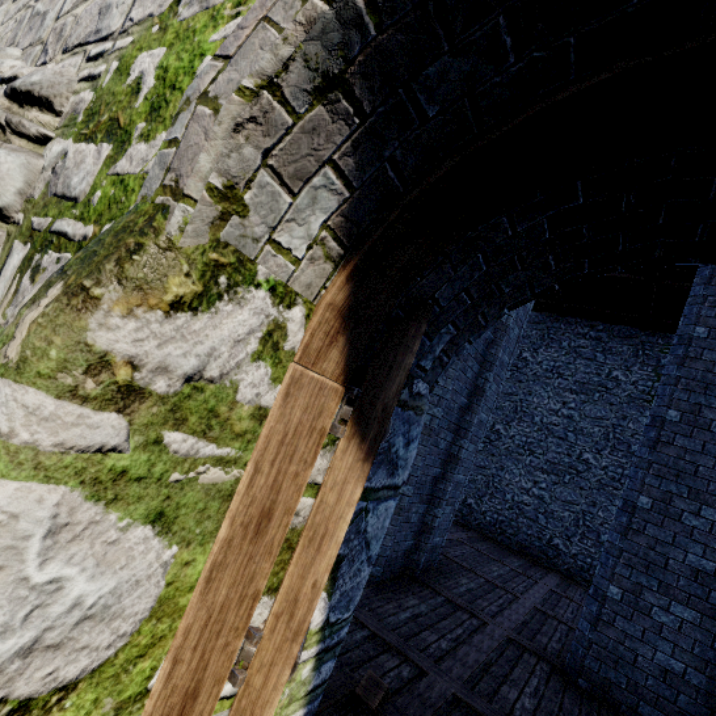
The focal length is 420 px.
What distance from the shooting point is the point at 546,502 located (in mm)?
16332

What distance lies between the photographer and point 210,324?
1383 millimetres

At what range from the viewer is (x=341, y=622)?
265 cm

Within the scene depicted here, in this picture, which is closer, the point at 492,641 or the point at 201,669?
the point at 201,669

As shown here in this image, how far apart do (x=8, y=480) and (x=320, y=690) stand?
254 cm

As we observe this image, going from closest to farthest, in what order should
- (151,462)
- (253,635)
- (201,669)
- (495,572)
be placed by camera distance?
(151,462)
(201,669)
(253,635)
(495,572)

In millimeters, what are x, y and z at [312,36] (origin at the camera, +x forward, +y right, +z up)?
(1176, -123, 871)

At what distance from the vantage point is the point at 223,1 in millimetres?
1738

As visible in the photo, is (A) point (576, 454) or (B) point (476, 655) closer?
(B) point (476, 655)

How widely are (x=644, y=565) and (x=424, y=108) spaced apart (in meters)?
7.69

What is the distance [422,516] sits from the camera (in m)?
8.25

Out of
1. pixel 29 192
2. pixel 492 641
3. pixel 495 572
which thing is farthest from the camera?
pixel 495 572

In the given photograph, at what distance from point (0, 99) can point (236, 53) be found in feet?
7.51

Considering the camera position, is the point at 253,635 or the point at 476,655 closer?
the point at 253,635

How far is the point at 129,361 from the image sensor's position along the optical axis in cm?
120

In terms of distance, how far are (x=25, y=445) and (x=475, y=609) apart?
8.66 m

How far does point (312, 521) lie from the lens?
6.57ft

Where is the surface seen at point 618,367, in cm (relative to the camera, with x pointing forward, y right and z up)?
(1661, 1030, -43)

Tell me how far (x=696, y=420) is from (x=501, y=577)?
6.77 metres

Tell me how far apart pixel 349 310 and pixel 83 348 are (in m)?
1.03

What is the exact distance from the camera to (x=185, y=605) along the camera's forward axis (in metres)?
1.58

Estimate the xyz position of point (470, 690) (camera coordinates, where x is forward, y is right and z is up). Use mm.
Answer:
(4913, 1353, -4027)

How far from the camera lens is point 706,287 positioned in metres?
7.25
